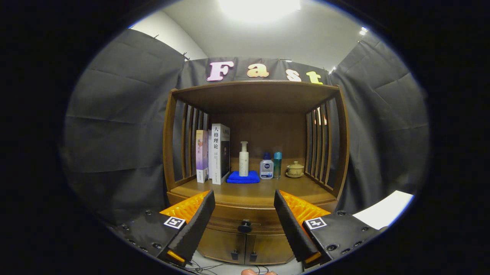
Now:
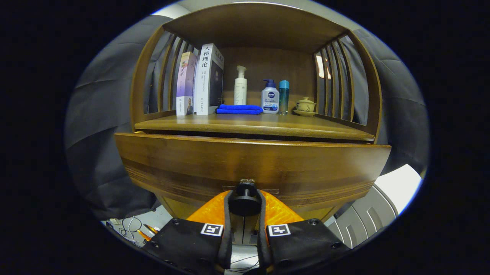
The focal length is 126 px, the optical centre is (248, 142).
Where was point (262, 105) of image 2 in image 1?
[260, 174]
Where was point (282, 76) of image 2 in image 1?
[277, 143]
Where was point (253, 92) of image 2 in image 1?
[254, 159]
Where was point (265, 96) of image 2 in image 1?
[262, 167]
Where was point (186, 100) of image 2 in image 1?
[203, 172]
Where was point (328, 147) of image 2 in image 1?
hidden
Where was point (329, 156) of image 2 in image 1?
hidden
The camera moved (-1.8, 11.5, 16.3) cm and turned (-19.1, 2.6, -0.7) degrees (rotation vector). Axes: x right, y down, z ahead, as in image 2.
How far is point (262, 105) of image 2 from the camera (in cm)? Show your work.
Same point in image 1: (260, 174)
Lens distortion: too large to triangulate
Depth by eye ≈ 39.9 cm
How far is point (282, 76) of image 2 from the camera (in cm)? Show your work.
Same point in image 1: (277, 143)
Lens distortion: too large to triangulate
Depth by eye ≈ 44.4 cm
